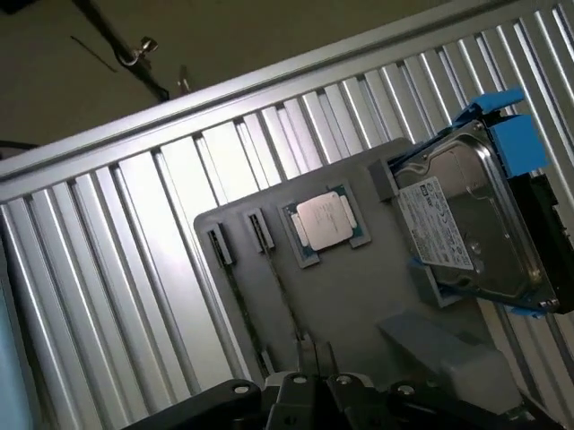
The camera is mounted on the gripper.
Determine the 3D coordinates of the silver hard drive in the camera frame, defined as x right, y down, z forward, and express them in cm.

(10.4, 0.3, 20.3)

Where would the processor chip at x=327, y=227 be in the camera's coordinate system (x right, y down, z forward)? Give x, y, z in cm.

(3.5, 0.7, 29.6)

